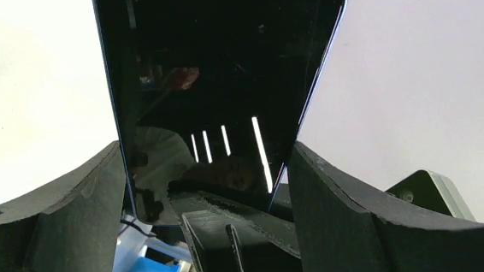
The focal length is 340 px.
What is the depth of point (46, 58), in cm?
28.5
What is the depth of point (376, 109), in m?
0.810
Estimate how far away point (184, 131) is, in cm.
13.1
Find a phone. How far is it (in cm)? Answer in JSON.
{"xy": [236, 26], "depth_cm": 10.0}
